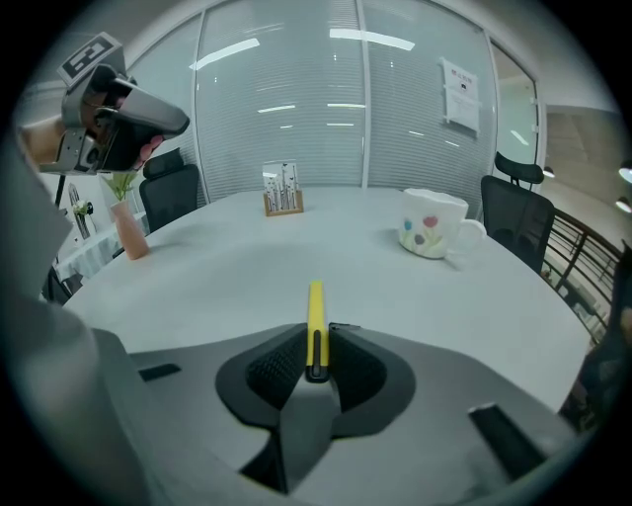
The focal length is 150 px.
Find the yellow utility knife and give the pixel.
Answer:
(314, 306)

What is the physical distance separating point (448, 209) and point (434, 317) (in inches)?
5.22

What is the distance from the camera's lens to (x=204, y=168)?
837 mm

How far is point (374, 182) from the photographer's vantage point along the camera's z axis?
848mm

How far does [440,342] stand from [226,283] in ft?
0.764

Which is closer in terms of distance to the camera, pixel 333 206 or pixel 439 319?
pixel 439 319

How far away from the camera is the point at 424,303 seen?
0.130 meters

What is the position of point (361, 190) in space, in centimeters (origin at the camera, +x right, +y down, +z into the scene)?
(24.3, -32.1, 74.6)

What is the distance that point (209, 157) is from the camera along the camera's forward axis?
0.799 meters

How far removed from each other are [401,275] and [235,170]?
108.6 cm

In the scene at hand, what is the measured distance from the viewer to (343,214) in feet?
1.236

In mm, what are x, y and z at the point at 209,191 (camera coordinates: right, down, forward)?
(-784, -437, 922)

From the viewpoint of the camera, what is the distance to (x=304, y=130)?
71.7cm

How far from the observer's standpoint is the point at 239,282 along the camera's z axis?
0.555 ft

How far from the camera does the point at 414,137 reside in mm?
682

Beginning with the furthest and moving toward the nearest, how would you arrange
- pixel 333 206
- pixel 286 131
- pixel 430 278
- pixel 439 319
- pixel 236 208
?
pixel 286 131, pixel 236 208, pixel 333 206, pixel 430 278, pixel 439 319

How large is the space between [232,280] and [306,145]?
0.874 metres
